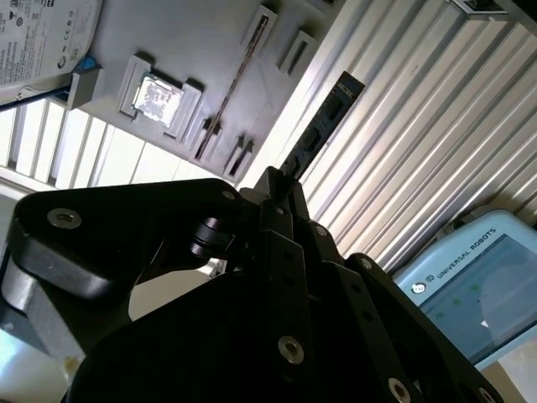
Question: Not the pixel distance, the real one: how far is the ram near (323, 127) from the teach pendant near (470, 285), in centimeters? Roughly is fine.
Answer: Approximately 36 cm.

Question: Work out how long the ram near (323, 127) is. Report lengths in centimeters. Roughly is fine.
Answer: Approximately 5 cm.

